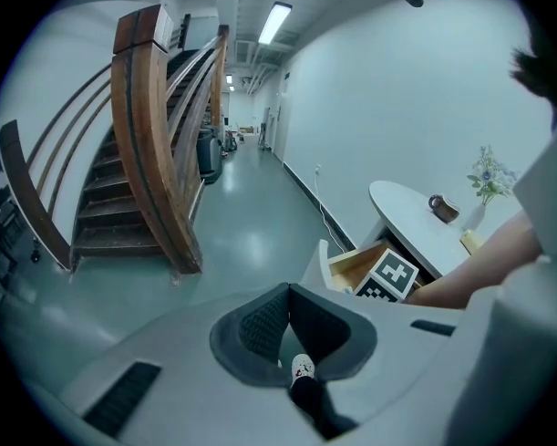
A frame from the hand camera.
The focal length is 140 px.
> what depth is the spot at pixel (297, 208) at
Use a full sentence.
In this image, the depth of the spot at pixel (297, 208) is roughly 1.54 m.
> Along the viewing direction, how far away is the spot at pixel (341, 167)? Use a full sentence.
From the lens, the spot at pixel (341, 167) is about 1.11 m away.
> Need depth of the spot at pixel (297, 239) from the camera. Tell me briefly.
The spot at pixel (297, 239) sits 1.18 m from the camera.
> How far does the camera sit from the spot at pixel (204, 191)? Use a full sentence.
The image puts the spot at pixel (204, 191) at a depth of 1.57 m.
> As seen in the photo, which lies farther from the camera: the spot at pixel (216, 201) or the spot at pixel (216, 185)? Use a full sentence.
Between the spot at pixel (216, 201) and the spot at pixel (216, 185), the object deeper in the scene is the spot at pixel (216, 185).
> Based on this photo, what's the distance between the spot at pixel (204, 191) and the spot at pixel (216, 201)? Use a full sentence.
Taking depth into account, the spot at pixel (204, 191) and the spot at pixel (216, 201) are 0.28 m apart.
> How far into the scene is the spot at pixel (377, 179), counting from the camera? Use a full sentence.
The distance from the camera to the spot at pixel (377, 179) comes out to 0.78 m.
